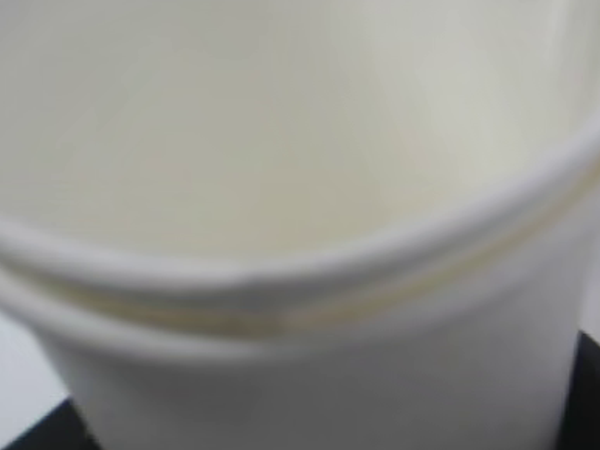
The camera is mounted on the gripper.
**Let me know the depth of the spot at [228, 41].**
0.107 meters.

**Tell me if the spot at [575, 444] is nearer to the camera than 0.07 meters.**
No

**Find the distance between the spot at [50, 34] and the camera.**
Depth: 0.094 meters.

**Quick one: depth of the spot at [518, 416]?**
It's about 0.079 meters away.

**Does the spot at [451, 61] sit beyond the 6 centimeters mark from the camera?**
Yes

